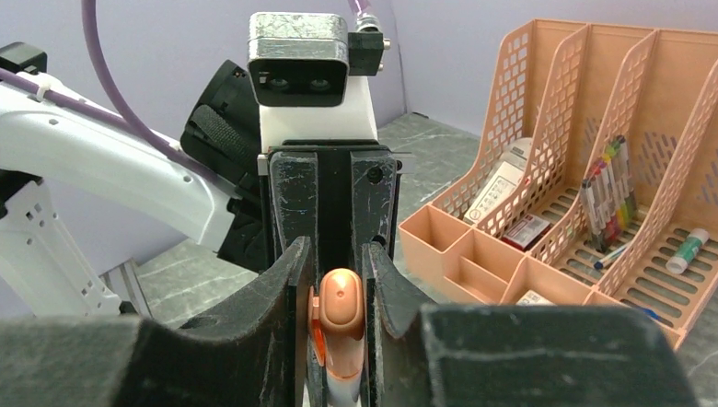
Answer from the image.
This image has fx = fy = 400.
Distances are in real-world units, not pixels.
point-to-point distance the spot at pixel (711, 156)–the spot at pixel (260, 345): 636 millimetres
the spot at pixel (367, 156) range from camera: 185 millimetres
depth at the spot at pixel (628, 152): 531 millimetres
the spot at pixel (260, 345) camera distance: 70 millimetres
